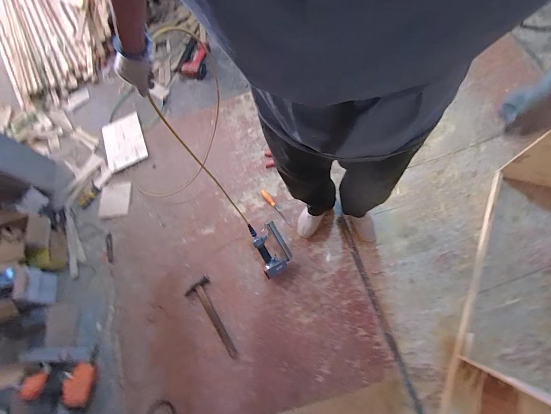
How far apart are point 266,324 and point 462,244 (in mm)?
915

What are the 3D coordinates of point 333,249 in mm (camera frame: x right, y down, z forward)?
(268, 195, 1231)

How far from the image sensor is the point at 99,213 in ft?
4.89

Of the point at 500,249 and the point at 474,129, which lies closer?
the point at 500,249

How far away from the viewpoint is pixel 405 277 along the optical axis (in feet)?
3.71

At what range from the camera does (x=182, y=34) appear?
1.80m

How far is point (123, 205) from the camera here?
1467 millimetres

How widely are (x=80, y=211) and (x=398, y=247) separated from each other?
168.9 cm

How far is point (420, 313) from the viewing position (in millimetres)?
1085

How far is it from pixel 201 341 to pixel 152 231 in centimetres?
59.0

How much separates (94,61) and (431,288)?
93.66 inches

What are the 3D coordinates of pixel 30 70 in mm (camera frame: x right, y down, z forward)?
(-1838, -1026, 1992)

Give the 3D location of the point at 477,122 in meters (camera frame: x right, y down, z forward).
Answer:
(0.955, -0.398, 1.254)

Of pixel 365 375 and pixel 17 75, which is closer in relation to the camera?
pixel 365 375

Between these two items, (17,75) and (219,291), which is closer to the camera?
(219,291)

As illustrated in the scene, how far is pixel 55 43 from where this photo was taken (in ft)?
6.47

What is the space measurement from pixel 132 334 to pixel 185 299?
0.27m

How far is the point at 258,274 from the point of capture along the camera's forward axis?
1251 millimetres

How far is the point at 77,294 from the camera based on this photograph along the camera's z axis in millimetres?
1315

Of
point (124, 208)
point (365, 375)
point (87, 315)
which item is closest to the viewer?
point (365, 375)

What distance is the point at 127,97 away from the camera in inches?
69.13

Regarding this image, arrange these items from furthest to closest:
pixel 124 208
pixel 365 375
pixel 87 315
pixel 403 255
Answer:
pixel 124 208 → pixel 87 315 → pixel 403 255 → pixel 365 375

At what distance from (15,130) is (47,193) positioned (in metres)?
0.71
